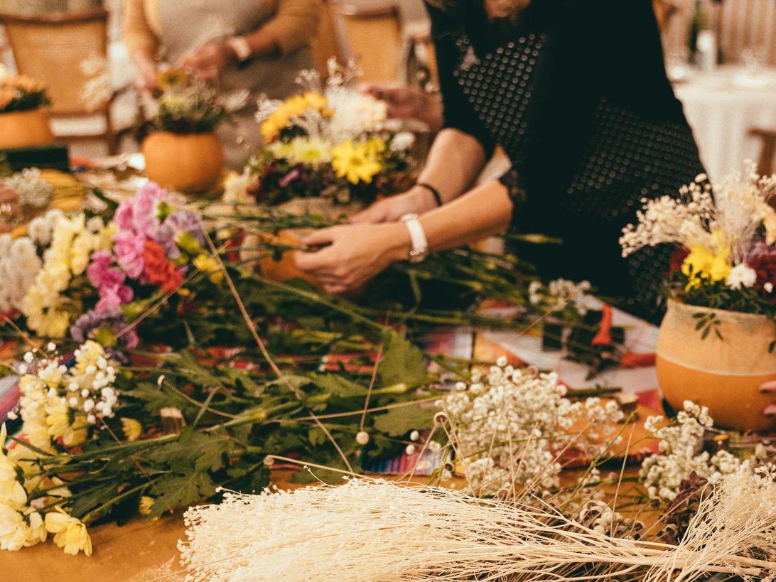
Q1. distance from camera to the floral arrangement in pot at (x=728, y=295)? Answer in meters. A rough figure will do.
A1. 1.2 m

Q2. Please compute the straight-line distance between the spot at pixel (x=588, y=65) and the floral arrangement in pot at (x=728, y=295). Answer in meters. A rough figure will do.
A2. 0.5 m

Q3. What is the Euclidean distance between the terracotta clay pot at (x=728, y=362) and the spot at pixel (x=180, y=320)? Answer in meters. A rough figure will do.
A3. 0.8 m

Q4. Give me the direct distance from the bouquet of mixed flowers at (x=731, y=248) to the spot at pixel (x=121, y=268). Answer in meters. A rough figure will do.
A4. 0.8 m

Q5. Which is nearest the camera out of the terracotta clay pot at (x=728, y=362) and the spot at pixel (x=588, y=65)?
A5. The terracotta clay pot at (x=728, y=362)

Q6. what is distance of the bouquet of mixed flowers at (x=731, y=248) to the camera
Answer in meters. A rough figure will do.
A6. 1.2 m

Q7. Please report the distance between the lens and the spot at pixel (x=121, y=268). Answer in meters. A rough figure will do.
A7. 1.6 m

Q8. Can you tell how far the spot at pixel (x=475, y=418) is from the camera? Answer in meters. A rough figure will do.
A8. 1.2 m

